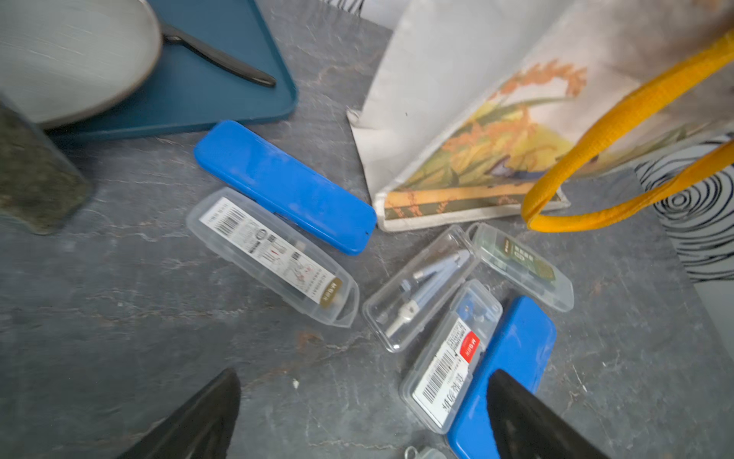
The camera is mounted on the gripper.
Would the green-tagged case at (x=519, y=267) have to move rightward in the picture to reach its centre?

no

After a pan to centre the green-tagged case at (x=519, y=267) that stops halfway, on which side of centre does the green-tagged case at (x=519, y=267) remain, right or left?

right

